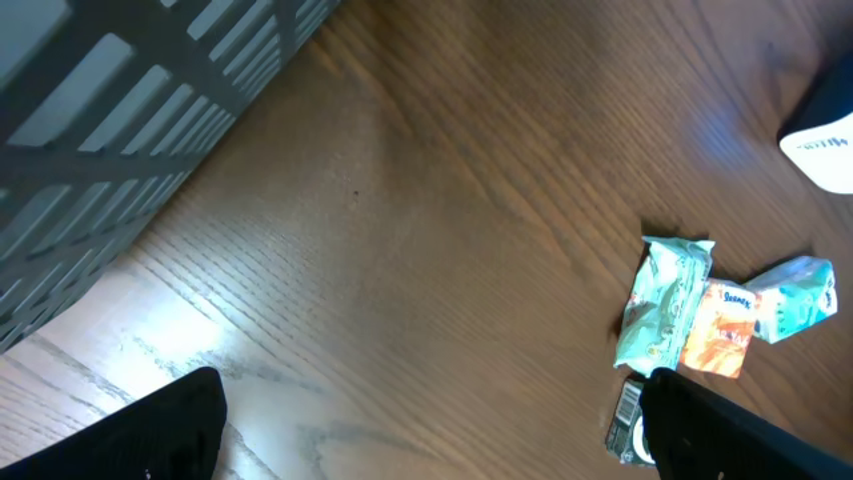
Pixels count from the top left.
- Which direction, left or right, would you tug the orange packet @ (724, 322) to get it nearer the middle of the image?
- left
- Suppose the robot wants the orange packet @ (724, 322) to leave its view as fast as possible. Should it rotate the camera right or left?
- left
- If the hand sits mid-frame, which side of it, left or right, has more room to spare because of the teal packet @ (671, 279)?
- left
